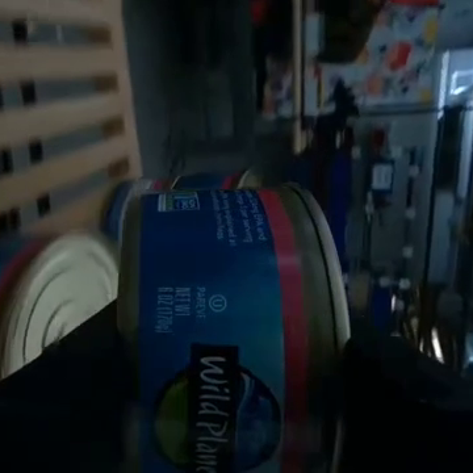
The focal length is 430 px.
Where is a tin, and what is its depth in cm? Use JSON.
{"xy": [234, 319], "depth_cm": 7.6}
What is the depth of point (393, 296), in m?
4.499
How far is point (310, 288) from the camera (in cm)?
7.9
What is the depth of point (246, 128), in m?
3.051
